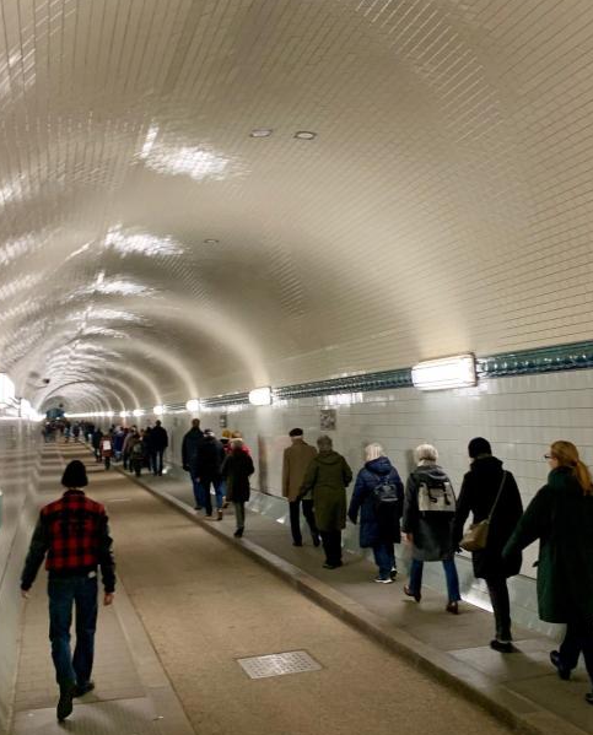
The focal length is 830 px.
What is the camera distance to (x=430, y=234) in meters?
7.57

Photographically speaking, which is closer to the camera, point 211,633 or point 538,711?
point 538,711

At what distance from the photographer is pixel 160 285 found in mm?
13696

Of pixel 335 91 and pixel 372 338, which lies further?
pixel 372 338

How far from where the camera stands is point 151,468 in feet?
92.0

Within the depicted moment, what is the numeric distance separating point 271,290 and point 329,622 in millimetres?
5296

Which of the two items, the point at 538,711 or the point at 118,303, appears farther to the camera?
the point at 118,303

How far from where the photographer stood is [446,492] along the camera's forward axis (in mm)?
7649

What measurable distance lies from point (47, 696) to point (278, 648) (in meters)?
1.99

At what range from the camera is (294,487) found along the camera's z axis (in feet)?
39.0

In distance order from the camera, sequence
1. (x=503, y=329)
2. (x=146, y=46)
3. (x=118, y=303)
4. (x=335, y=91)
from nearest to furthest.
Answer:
(x=146, y=46), (x=335, y=91), (x=503, y=329), (x=118, y=303)

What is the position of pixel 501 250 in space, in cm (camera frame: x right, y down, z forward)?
(168, -96, 680)

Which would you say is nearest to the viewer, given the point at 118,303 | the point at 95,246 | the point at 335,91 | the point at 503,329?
the point at 335,91

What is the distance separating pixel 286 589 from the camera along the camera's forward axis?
9.51 meters

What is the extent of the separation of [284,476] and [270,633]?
4.47m

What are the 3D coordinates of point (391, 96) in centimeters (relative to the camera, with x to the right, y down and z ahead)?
(67, -193, 591)

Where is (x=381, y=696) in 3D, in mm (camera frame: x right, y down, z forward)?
(591, 2290, 5822)

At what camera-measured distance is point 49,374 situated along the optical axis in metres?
29.8

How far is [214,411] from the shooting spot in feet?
67.1

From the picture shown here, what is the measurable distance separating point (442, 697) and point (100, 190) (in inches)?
194

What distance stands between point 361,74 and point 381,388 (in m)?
5.01

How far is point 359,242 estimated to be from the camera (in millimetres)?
8595

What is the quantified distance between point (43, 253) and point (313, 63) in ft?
12.0
